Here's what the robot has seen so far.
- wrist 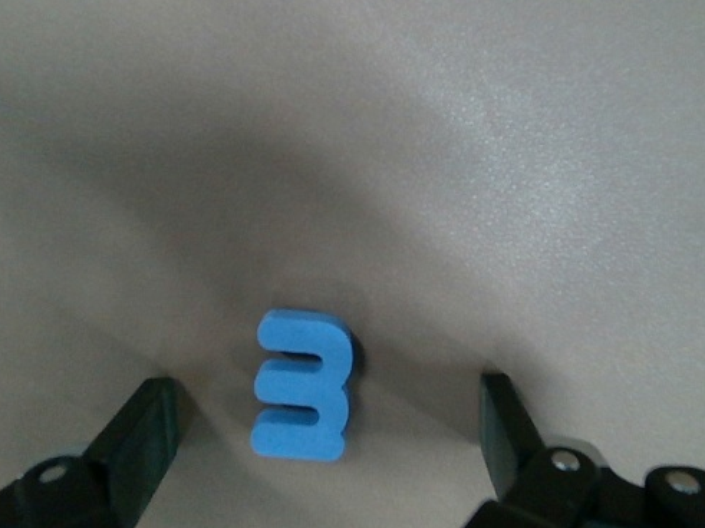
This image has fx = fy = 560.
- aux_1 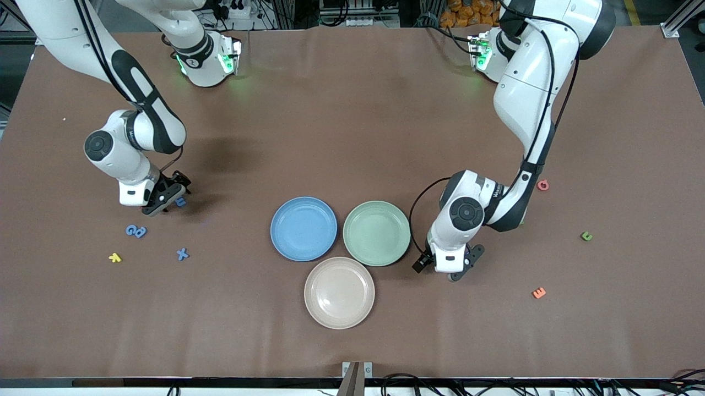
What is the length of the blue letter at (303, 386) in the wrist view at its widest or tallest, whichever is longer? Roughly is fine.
4 cm.

